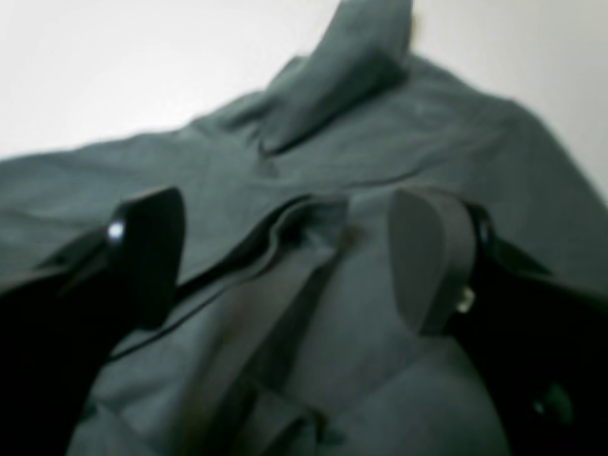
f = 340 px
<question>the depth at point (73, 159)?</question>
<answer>Approximately 7.9 in</answer>
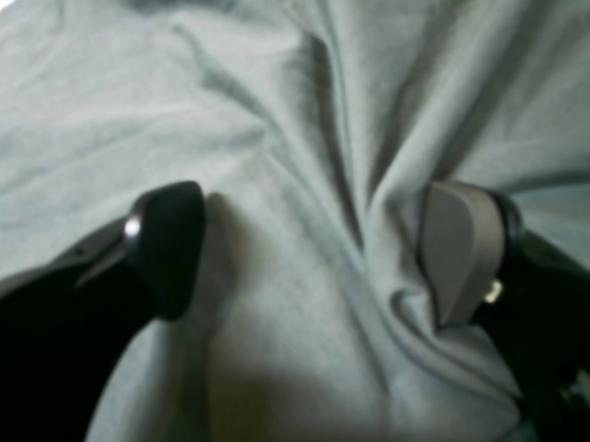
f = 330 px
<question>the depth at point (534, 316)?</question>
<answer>Approximately 2.6 in</answer>
